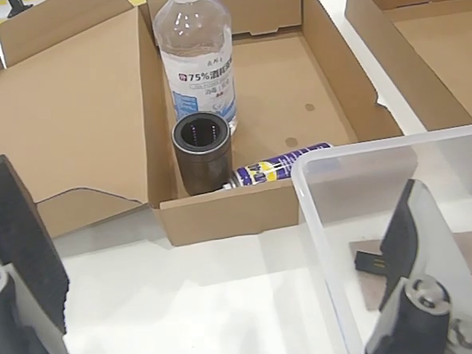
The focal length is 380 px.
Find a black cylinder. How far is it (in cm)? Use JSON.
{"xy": [200, 156], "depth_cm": 31.9}
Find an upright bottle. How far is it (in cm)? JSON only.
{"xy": [193, 57], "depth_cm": 32.2}
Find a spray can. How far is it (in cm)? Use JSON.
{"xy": [278, 169], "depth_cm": 33.0}
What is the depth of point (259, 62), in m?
0.490
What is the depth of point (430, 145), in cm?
27.6
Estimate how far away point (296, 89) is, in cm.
45.4
